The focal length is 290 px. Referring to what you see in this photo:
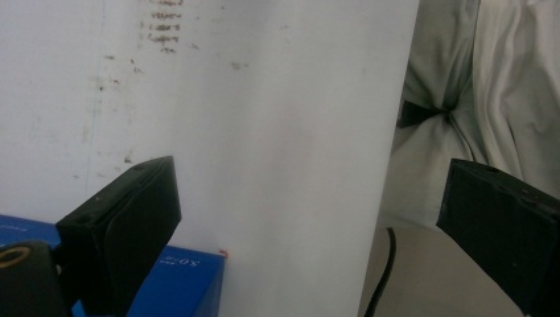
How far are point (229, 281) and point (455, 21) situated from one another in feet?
1.478

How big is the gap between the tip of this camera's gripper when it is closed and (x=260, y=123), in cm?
17.3

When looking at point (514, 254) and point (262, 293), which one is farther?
point (262, 293)

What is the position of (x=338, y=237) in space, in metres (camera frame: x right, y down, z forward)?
(0.058, 0.078, 0.285)

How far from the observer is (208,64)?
276 mm

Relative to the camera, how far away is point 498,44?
0.354 metres

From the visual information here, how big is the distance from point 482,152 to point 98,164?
460 mm

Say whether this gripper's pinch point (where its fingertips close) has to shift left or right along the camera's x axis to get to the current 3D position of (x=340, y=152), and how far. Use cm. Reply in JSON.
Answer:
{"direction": "right", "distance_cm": 4.8}

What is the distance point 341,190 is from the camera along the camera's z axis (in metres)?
0.282

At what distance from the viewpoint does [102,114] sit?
284 mm

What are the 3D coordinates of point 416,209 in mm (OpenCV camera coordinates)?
(190, 71, 399)

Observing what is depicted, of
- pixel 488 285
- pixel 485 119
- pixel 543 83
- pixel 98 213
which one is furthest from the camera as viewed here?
pixel 488 285

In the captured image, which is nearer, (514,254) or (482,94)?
(514,254)

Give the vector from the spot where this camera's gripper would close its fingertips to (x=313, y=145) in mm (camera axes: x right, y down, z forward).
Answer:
(23, -20, 166)

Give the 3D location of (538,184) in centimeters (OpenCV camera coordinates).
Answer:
(30.6, 3.0, 33.8)

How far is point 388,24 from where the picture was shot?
0.268 m

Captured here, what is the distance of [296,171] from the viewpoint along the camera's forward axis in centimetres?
28.2

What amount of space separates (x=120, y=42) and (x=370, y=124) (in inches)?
10.05

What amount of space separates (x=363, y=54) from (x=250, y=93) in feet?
0.374

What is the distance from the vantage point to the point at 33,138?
0.945 ft

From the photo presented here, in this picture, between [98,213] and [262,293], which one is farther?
[262,293]

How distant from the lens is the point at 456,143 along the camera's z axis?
15.43 inches

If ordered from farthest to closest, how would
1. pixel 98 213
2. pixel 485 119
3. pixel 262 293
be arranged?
pixel 485 119 > pixel 262 293 > pixel 98 213

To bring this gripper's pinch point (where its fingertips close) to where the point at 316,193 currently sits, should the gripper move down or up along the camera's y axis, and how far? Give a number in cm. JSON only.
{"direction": "down", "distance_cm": 2.7}

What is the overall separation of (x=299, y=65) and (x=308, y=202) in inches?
5.25

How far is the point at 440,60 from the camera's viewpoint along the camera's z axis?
16.43 inches

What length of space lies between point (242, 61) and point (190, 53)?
0.166ft
